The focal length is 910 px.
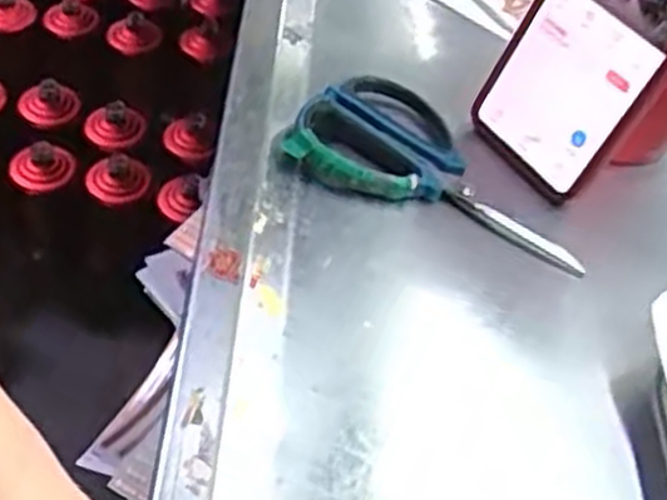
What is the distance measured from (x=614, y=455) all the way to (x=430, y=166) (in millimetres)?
174

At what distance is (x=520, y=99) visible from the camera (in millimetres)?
514

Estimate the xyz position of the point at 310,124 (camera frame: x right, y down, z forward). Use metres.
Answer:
(-0.013, -0.067, 0.492)

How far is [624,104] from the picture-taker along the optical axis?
47.9 centimetres

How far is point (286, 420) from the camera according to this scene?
37.9 cm

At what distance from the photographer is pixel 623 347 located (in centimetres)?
46.1

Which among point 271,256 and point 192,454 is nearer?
point 192,454

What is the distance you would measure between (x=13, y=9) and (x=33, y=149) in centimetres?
29.3

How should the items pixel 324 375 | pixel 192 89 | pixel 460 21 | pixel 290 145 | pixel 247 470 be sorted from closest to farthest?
pixel 247 470
pixel 324 375
pixel 290 145
pixel 460 21
pixel 192 89

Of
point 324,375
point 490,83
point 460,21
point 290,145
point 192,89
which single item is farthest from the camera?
point 192,89

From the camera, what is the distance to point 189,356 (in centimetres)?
38.8

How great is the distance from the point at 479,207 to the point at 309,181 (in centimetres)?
9.1

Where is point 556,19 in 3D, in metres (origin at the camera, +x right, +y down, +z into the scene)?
(0.114, -0.119, 0.491)

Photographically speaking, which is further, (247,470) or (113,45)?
(113,45)

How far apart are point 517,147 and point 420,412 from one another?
0.621 ft

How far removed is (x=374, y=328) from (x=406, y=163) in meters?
0.110

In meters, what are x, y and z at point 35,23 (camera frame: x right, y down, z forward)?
(-0.414, -0.317, 1.231)

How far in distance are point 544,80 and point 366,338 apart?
0.181 m

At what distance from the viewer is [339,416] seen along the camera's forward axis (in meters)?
0.390

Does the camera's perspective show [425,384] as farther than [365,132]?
No

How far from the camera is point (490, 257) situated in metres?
0.475

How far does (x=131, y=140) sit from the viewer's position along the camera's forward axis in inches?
43.26

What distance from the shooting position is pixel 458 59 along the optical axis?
61.5cm
